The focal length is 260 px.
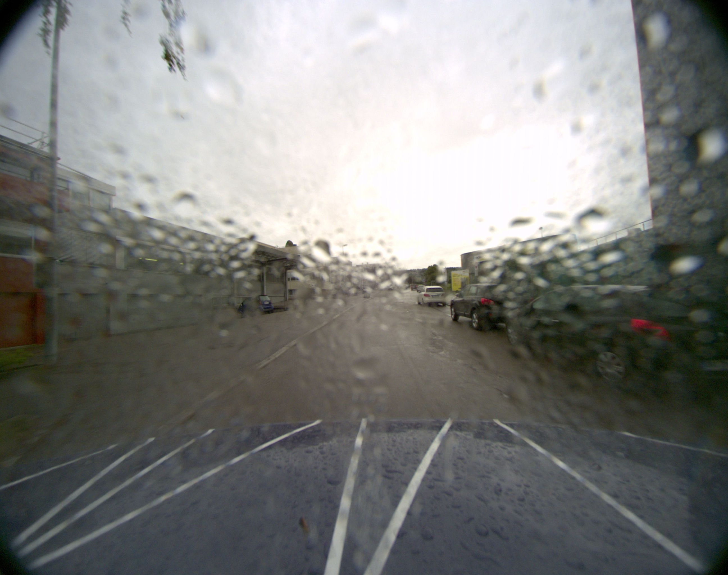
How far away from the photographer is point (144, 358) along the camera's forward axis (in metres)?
6.43

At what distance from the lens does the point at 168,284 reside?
19.1 meters

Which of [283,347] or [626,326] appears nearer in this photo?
[626,326]

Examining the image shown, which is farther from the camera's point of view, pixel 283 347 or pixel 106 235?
pixel 106 235

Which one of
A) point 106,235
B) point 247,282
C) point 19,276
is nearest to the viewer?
point 19,276

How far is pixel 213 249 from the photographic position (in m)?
22.7

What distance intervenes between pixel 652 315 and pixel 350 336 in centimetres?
724

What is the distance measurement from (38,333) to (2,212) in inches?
223

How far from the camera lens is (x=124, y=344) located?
27.9ft

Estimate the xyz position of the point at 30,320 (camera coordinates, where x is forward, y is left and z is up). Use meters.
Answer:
(12.16, 15.96, -1.42)

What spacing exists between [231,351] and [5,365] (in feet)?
12.1

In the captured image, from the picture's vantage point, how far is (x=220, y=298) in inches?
879

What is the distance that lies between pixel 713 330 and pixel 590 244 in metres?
21.6

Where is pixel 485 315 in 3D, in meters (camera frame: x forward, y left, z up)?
(8.04, -3.78, -0.80)

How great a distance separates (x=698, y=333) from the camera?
3.02m

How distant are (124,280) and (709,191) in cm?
2795

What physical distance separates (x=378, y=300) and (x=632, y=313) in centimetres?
2482

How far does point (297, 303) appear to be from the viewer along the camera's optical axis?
28446 millimetres

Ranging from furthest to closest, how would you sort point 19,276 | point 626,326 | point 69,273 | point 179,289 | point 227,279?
point 227,279, point 179,289, point 69,273, point 19,276, point 626,326

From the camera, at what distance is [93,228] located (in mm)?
14958

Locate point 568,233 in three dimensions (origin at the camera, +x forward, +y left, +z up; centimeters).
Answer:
(4226, -3353, 945)

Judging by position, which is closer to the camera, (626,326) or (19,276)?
(626,326)

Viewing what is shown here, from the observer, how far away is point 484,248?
53650 mm
